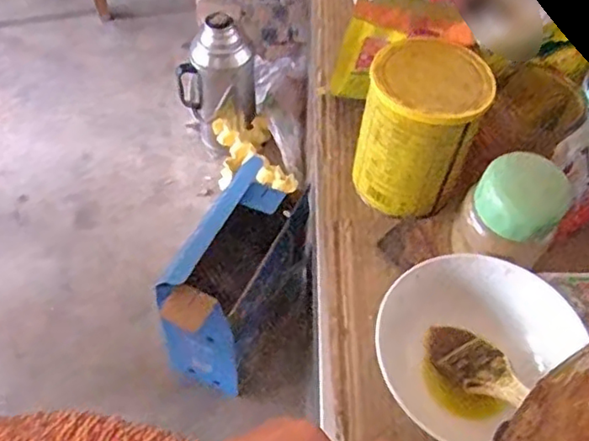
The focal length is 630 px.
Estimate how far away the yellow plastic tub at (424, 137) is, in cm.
55.6
